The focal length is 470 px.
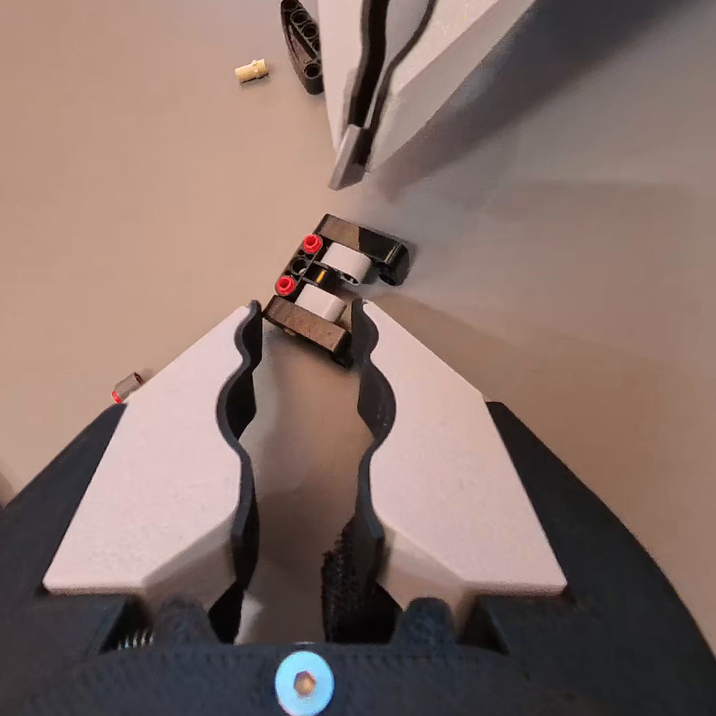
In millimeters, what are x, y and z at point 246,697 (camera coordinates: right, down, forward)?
(-12, 35, 47)

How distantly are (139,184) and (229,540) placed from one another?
0.156 m

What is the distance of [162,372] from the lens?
3.85 inches

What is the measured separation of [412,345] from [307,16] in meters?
0.145

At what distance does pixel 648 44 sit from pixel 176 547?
213 mm

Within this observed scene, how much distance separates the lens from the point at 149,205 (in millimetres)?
171

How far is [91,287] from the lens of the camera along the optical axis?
16.5cm

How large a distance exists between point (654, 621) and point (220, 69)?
211 mm

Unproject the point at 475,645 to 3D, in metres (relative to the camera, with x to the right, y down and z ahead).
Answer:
(0.015, 0.038, 0.065)

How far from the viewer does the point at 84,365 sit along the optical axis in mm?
158

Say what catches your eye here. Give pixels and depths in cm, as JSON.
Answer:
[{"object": "black beam", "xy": [301, 44], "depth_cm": 17.9}, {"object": "tan pin", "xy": [251, 70], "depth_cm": 17.6}]

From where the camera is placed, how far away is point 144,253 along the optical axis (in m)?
0.167

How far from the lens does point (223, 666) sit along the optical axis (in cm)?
4.9

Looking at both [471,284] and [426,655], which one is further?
[471,284]

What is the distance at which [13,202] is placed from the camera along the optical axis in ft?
0.574

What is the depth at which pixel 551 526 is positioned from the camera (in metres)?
0.073
